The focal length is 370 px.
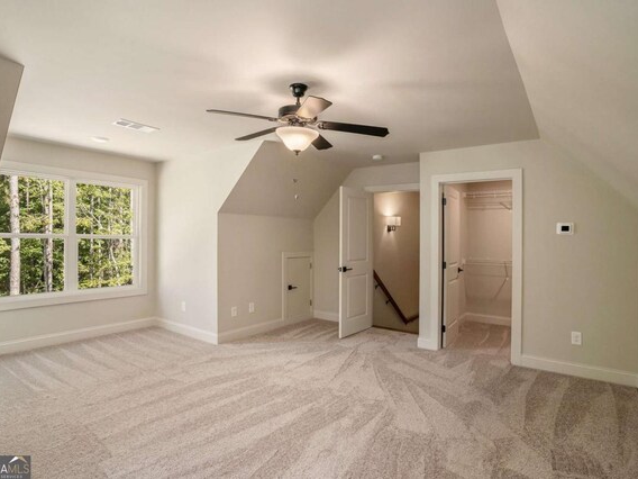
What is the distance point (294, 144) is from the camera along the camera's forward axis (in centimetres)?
264

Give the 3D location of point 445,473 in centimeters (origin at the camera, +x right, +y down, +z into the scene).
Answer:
(71, 132, 209)

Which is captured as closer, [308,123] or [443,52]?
[443,52]

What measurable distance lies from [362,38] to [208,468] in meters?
2.52

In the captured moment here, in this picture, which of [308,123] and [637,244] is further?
[637,244]

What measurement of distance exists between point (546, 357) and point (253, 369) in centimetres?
295

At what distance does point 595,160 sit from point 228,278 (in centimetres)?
398

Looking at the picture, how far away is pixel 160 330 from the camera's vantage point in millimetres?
5249

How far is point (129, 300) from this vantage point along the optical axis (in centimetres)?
523

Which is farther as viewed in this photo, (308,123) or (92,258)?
(92,258)

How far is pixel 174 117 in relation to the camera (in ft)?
10.8

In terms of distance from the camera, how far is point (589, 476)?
6.89 ft

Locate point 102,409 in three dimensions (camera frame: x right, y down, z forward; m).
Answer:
(-1.66, 1.30, 2.86)

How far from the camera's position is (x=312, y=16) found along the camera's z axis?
175 centimetres

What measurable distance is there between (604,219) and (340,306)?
295 centimetres

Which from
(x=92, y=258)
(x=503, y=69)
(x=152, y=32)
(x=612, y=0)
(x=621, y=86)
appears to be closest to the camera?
(x=612, y=0)

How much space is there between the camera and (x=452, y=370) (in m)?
3.69

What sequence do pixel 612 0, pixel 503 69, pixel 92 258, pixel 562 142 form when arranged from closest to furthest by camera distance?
pixel 612 0 → pixel 503 69 → pixel 562 142 → pixel 92 258

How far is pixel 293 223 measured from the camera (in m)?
5.71

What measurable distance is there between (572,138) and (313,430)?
2.94m

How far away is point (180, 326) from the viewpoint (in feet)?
16.7

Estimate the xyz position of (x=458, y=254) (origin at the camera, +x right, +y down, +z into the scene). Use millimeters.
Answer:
(1909, 207, 5084)

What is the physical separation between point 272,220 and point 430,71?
343 cm
